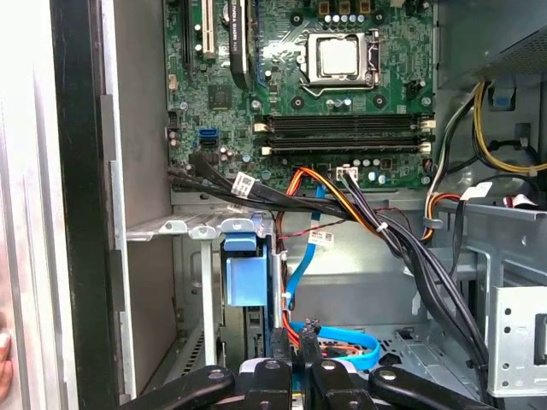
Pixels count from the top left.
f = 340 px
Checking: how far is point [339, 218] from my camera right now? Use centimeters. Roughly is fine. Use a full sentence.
In this image, the depth of point [339, 218] is roughly 28 centimeters.
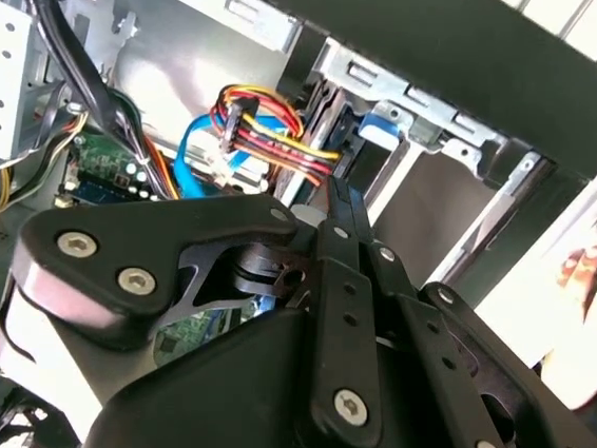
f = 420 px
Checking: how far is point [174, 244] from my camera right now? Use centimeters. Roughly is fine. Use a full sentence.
In this image, the depth of point [174, 244] is roughly 9 centimeters.
